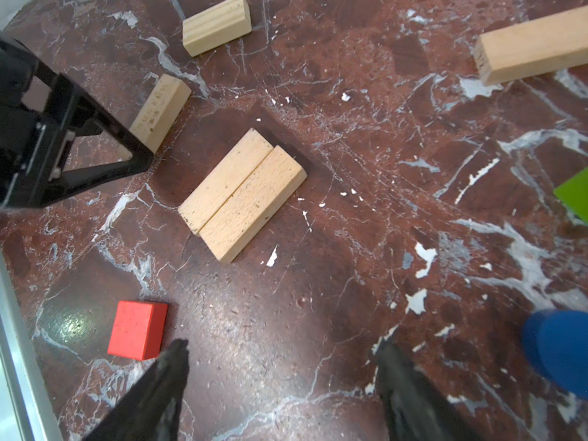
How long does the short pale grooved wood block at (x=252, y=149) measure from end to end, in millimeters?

74 millimetres.

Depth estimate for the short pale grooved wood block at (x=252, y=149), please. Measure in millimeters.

193 millimetres.

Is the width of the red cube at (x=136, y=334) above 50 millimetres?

No.

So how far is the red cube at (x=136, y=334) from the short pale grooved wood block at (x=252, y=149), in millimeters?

132 millimetres.

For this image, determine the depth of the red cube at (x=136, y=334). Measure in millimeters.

178 millimetres.

